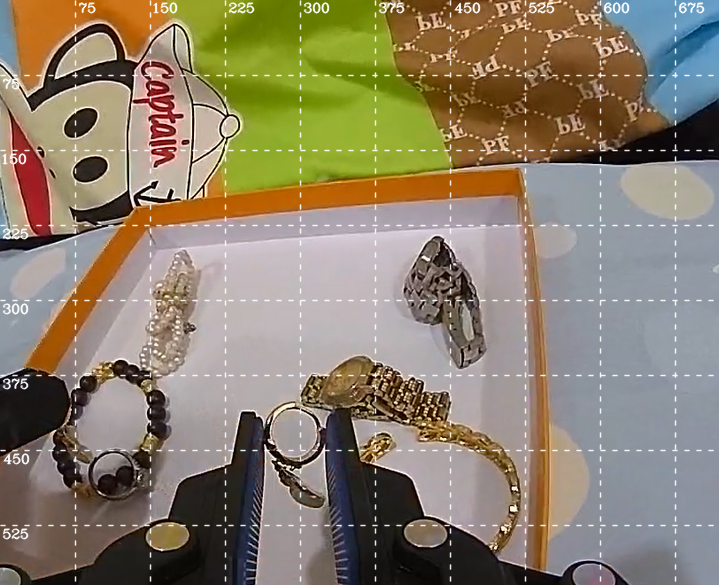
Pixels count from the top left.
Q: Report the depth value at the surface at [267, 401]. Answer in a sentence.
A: The distance from the camera to the surface at [267, 401] is 20.9 cm.
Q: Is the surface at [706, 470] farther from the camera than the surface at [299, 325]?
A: no
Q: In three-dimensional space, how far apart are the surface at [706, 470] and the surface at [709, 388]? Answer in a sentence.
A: The surface at [709, 388] lies at a distance from the surface at [706, 470] of about 3.3 cm.
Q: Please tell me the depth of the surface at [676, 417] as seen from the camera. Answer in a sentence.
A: The distance from the camera to the surface at [676, 417] is 16.1 cm.
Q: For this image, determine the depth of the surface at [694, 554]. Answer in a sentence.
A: The z-distance from the camera to the surface at [694, 554] is 12.7 cm.
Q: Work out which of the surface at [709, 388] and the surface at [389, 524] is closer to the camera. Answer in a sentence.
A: Comparing the surface at [709, 388] and the surface at [389, 524], the smaller distance from the camera belongs to the surface at [389, 524].
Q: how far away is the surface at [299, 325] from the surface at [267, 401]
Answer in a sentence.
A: The segment joining the surface at [267, 401] and the surface at [299, 325] has a length of 4.0 cm.
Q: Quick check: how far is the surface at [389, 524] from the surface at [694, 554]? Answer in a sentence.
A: Taking depth into account, the surface at [389, 524] and the surface at [694, 554] are 11.4 cm apart.
